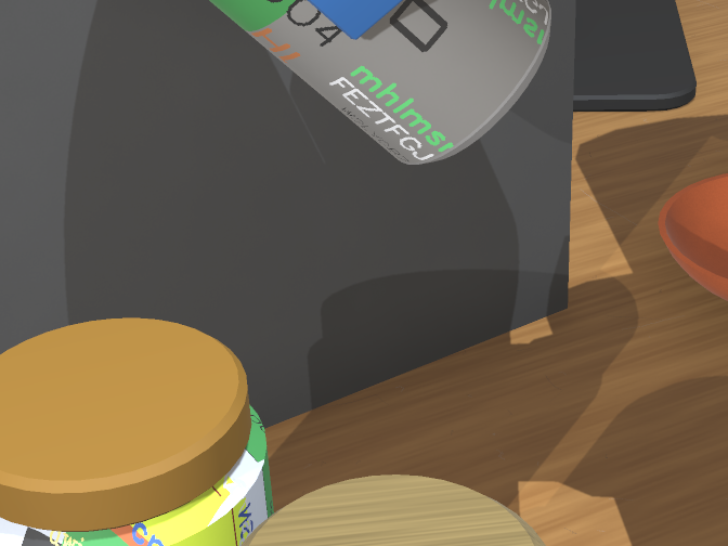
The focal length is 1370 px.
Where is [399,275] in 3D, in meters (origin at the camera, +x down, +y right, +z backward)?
(0.001, 0.014, -0.540)

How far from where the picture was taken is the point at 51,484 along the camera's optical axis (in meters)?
0.309

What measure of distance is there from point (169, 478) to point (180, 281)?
177 mm

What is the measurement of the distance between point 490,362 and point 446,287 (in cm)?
3.7

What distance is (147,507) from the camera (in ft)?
1.034

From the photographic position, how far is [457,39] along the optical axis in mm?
381

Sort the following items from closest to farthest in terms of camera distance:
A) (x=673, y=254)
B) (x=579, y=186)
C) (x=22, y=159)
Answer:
(x=22, y=159) < (x=673, y=254) < (x=579, y=186)

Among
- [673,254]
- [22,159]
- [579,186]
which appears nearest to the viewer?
[22,159]

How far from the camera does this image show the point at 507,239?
56.4 centimetres

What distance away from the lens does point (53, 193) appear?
0.445 metres

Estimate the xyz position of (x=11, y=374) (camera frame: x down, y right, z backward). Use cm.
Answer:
(2.6, -9.0, -34.8)

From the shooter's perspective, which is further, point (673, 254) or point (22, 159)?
point (673, 254)

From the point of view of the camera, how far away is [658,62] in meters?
0.815

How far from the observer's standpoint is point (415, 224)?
534 millimetres

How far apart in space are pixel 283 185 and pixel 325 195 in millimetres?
19

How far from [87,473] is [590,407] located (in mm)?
271

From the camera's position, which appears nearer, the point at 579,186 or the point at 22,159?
the point at 22,159

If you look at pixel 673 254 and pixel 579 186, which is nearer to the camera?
pixel 673 254

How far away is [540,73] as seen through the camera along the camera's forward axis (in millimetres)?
536

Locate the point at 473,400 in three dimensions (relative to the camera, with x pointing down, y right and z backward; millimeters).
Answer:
(50, 43, -544)

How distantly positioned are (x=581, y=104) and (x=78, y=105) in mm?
405

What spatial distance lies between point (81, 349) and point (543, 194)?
25.9 cm

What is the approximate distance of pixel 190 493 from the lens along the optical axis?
321mm
